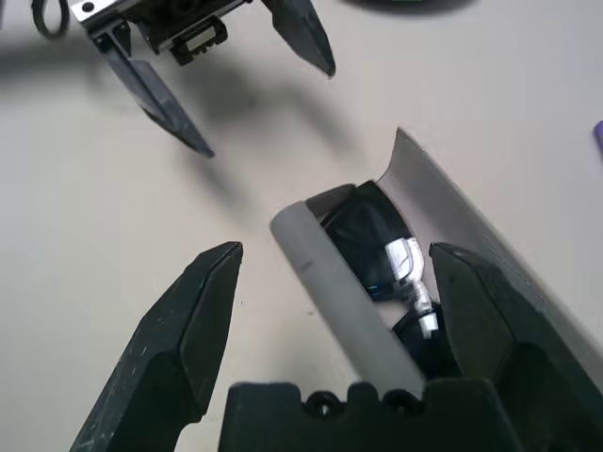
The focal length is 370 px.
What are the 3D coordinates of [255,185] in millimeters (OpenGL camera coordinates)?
(-27, 23, -239)

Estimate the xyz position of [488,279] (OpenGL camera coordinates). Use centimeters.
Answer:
(4.9, -1.5, -9.8)

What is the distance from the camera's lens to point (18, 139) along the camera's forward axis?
241mm

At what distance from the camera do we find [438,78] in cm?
29.4

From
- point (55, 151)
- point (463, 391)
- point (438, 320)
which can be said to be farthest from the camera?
point (55, 151)

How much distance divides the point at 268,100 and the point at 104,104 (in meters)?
0.11

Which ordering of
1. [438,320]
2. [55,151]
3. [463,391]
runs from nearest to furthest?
[463,391]
[438,320]
[55,151]

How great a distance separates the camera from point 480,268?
102mm

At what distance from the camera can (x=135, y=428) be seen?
0.216 feet

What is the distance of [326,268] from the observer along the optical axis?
0.642 ft

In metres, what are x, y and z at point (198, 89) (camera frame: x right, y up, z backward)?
(-0.073, 0.095, -0.272)

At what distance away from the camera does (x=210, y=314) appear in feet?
0.32

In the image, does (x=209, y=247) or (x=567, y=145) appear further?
(x=567, y=145)

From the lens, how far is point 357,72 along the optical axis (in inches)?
11.47

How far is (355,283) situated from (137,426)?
0.447 feet

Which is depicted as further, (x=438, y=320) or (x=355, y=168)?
(x=355, y=168)

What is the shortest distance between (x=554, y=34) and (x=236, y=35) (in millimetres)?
273

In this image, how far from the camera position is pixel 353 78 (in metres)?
0.29

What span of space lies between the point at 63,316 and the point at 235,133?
149 millimetres

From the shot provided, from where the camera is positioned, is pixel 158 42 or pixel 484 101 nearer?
pixel 158 42

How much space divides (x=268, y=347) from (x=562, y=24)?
37.1 centimetres

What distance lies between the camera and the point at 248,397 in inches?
2.42

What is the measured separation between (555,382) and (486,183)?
20.5 cm
